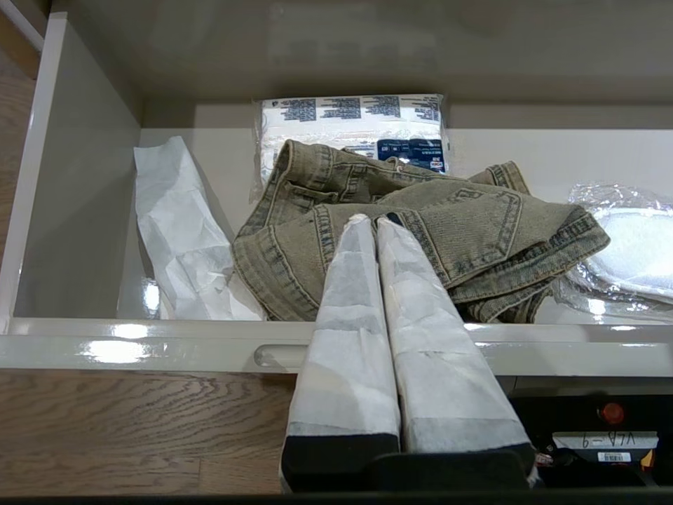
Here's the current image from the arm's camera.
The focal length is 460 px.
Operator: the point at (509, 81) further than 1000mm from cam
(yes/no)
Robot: no
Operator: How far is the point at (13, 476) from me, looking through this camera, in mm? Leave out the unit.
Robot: 810
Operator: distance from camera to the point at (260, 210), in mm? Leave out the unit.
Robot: 477
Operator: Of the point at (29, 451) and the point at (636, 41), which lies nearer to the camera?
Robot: point at (636, 41)
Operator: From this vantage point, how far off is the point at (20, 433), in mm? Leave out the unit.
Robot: 827
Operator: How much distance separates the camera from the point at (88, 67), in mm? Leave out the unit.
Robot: 409
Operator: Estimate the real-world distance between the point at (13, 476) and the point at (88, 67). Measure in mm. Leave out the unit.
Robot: 784
